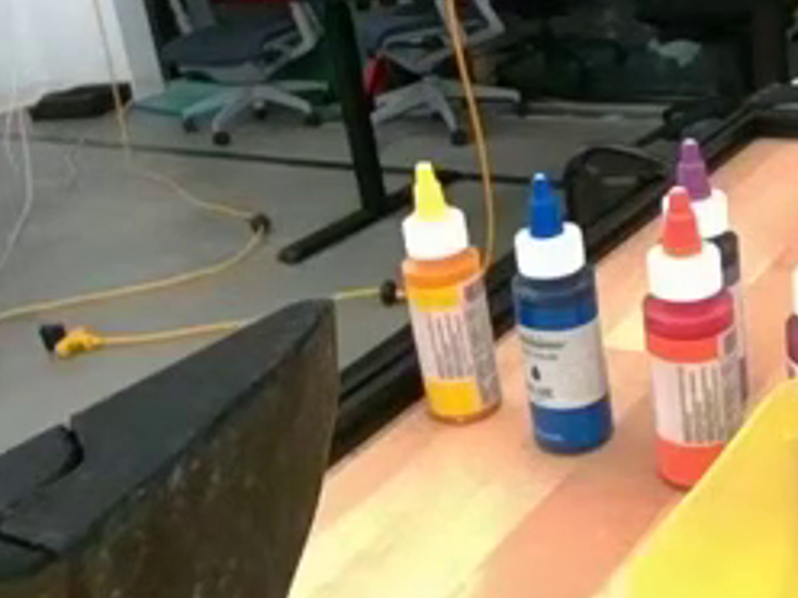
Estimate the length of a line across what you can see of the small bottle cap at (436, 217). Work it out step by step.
Physical span ≈ 3.8 cm
Edge pixels: (436, 175), (436, 258)
Span in the image = 258 - 175 = 83 px
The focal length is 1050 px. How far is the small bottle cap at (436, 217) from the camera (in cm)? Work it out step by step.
Depth = focal length * physical span / span in the image = 1050 * 3.8 / 83 = 48.1 cm
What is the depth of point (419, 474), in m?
0.461
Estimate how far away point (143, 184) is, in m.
4.229
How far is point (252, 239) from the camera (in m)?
3.461
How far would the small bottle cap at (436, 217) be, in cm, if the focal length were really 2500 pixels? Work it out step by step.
Depth = focal length * physical span / span in the image = 2500 * 3.8 / 83 = 114.5 cm
